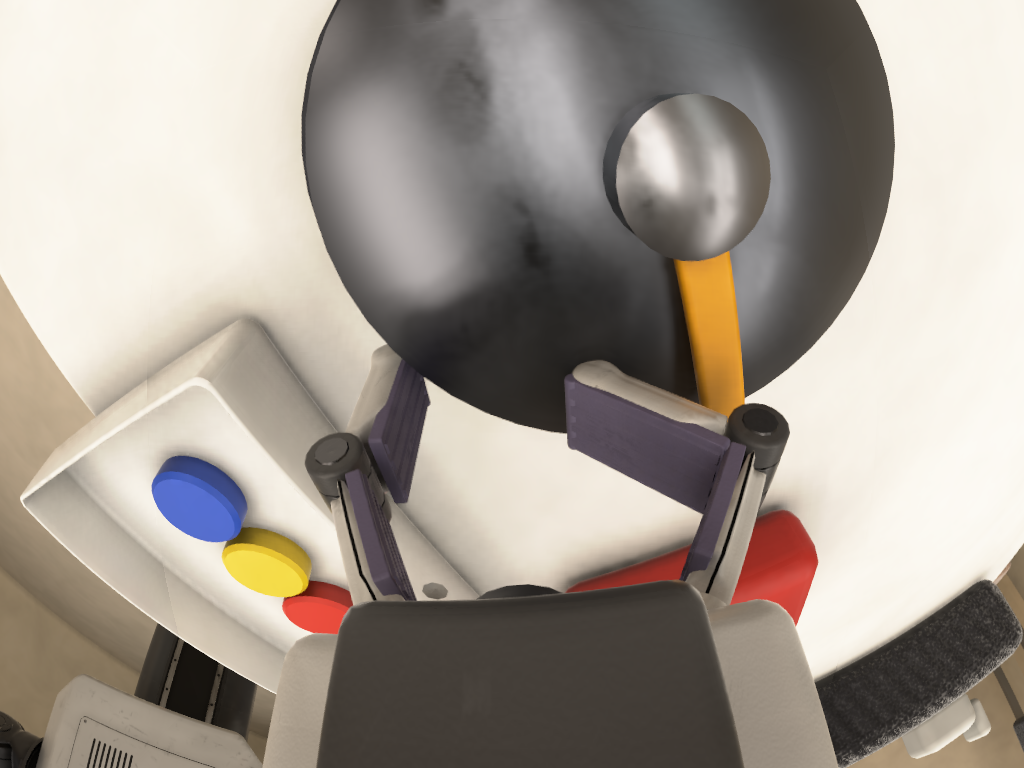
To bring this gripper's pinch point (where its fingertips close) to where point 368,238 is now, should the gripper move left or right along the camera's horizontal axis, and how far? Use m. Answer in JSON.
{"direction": "left", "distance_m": 0.037}

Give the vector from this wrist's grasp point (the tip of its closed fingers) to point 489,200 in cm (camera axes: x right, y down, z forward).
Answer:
(-0.8, -3.8, -4.2)

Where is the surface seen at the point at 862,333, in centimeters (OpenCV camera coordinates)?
(19.6, -2.8, 20.8)

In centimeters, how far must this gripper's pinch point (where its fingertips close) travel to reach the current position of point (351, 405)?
10.6

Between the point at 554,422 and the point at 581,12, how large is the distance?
0.110 m

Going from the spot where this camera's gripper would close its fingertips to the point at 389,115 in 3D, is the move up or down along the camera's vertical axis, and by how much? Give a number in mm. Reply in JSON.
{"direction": "up", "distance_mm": 55}

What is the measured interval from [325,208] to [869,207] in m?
0.150

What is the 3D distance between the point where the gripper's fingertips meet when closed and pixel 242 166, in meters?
0.133

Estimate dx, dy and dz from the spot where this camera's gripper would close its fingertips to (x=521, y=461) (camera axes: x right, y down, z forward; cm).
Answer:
(0.1, 4.0, 9.8)

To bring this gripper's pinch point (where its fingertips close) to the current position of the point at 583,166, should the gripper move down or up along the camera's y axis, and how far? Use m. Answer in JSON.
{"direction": "up", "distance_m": 0.045}

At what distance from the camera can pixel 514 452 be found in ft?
0.757

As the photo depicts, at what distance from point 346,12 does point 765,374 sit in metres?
0.155

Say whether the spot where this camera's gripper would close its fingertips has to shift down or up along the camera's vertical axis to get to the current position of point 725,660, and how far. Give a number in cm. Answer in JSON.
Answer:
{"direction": "down", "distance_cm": 3.4}

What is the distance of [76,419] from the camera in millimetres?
1199

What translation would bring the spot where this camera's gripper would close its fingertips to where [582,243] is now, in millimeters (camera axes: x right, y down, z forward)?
(12, -31, -37)

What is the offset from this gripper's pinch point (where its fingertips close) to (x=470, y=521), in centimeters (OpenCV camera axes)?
(-2.7, 8.0, 12.2)

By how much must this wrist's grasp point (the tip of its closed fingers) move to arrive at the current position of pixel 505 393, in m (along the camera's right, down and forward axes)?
(-0.005, 0.003, -0.006)

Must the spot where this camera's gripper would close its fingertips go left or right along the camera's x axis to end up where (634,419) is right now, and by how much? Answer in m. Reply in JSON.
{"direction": "right", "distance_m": 0.025}

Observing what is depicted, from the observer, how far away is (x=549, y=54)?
7.7 centimetres

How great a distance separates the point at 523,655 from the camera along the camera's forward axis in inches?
1.21
